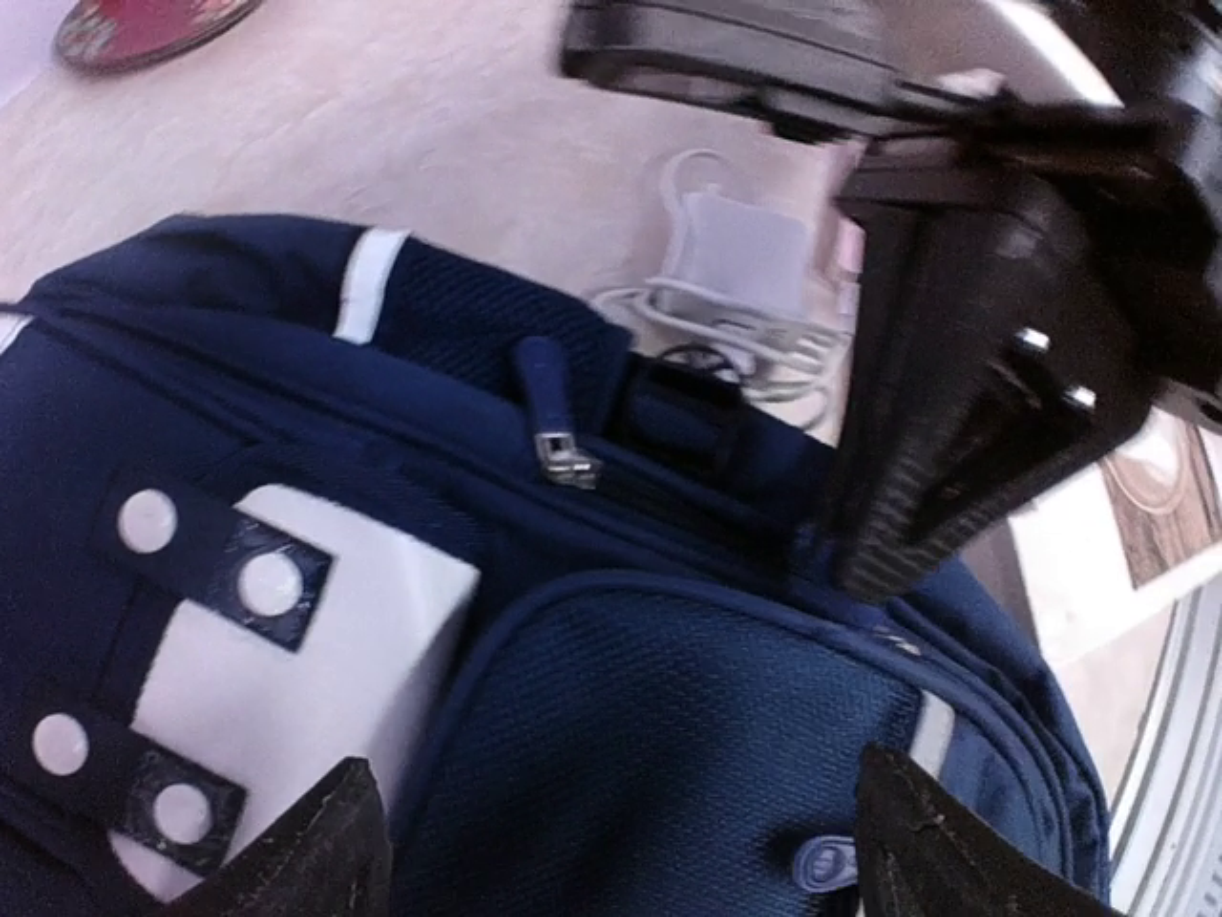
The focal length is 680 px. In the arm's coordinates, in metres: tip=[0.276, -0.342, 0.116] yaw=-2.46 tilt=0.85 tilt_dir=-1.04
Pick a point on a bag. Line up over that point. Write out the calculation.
Bag: pixel (575, 654)
Going straight down, the gripper lands at: (591, 774)
Gap right in the image ≈ -0.003 m
Gap up in the image ≈ 0.025 m
Image right, in the arm's axes = (cos(yaw), sin(yaw)) = (cos(-2.46), sin(-2.46)) = (-0.777, -0.630)
Image up, in the arm's axes = (-sin(yaw), cos(yaw)) = (0.630, -0.777)
Move = gap right × image right + gap up × image up = -0.003 × (-0.777, -0.630) + 0.025 × (0.630, -0.777) = (0.018, -0.018) m
Goal = tip + move = (0.276, -0.342) + (0.018, -0.018) = (0.294, -0.360) m
Distance to move = √(0.018² + (-0.018)²) = 0.025 m
Already lined up (within 0.02 m)? 0.025 ≥ 0.02, so no
